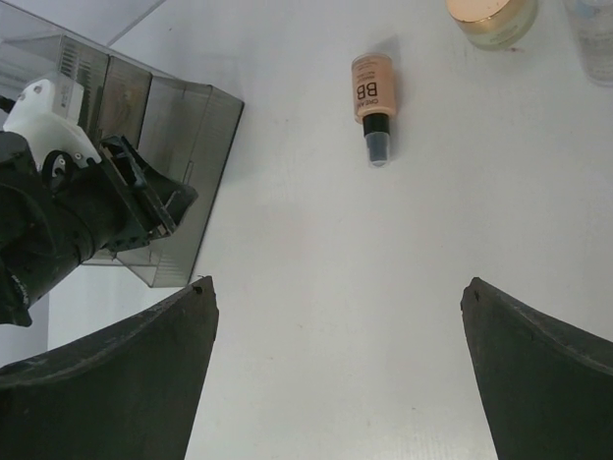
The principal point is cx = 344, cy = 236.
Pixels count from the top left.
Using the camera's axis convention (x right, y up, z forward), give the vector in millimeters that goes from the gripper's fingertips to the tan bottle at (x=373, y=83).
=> (26, 146, 207)
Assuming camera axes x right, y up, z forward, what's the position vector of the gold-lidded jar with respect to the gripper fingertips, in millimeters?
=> (108, 168, 147)
